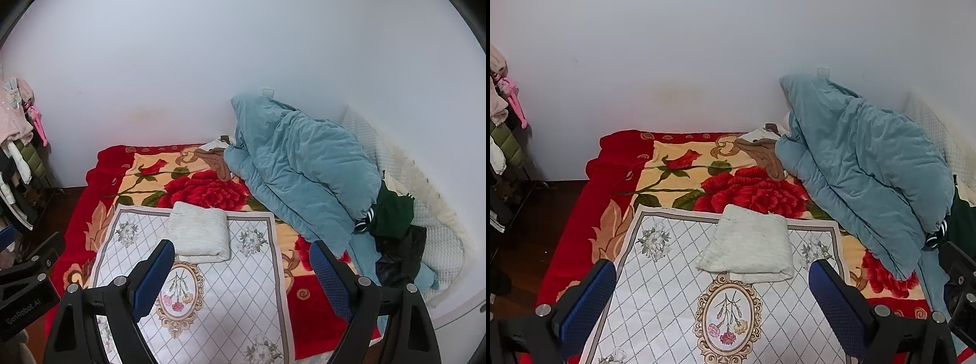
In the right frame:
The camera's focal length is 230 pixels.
**Question:** Can you estimate how wide the folded white garment located at x=748, y=246 actually is? Measure in cm. Just the number.
**Answer:** 29.2

**Question:** Which is the more distant of the bed located at x=576, y=231 and the white diamond-pattern cloth located at x=671, y=315?
**Answer:** bed

